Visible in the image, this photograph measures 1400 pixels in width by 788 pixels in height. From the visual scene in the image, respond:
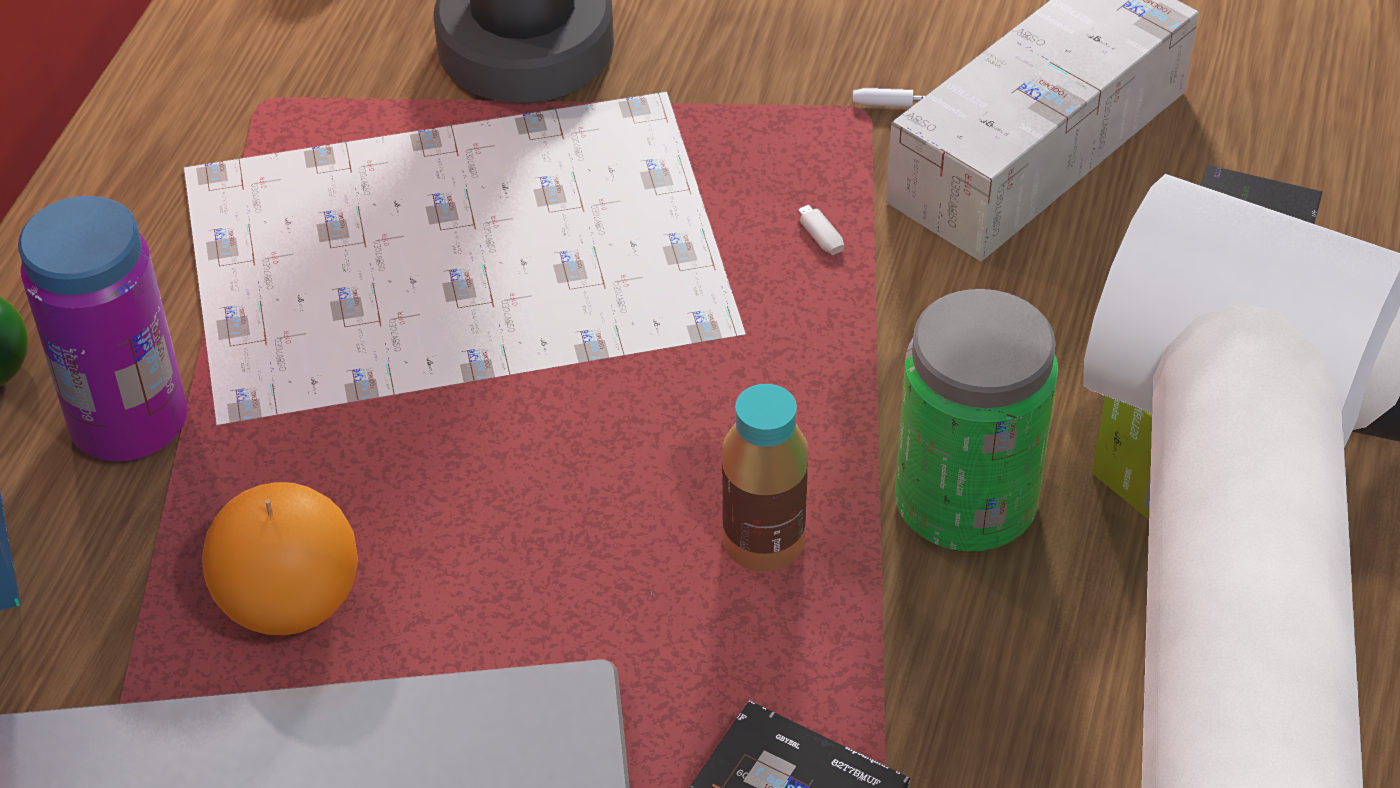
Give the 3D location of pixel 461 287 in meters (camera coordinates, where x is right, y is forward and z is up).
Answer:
(-0.137, 1.415, 0.061)

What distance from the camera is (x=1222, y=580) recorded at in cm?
81.8

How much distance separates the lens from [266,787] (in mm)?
1179

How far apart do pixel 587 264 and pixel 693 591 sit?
0.24 meters

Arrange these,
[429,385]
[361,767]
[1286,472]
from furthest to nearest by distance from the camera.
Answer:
1. [429,385]
2. [361,767]
3. [1286,472]

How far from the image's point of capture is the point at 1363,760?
47.26 inches

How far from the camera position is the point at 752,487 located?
122.8 cm

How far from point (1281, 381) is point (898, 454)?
40.8 cm

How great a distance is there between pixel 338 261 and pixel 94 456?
0.19 meters

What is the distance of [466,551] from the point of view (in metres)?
1.29

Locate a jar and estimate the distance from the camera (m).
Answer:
(102, 327), 1.247 m

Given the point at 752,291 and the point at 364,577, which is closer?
the point at 364,577

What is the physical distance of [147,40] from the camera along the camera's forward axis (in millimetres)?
1565

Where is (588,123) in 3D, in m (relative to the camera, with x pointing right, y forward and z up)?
(-0.068, 1.506, 0.165)

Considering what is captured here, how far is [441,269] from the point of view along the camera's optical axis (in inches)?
56.08

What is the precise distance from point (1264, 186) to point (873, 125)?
255 millimetres

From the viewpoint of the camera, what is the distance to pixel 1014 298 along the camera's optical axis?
48.47 inches

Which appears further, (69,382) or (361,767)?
(69,382)
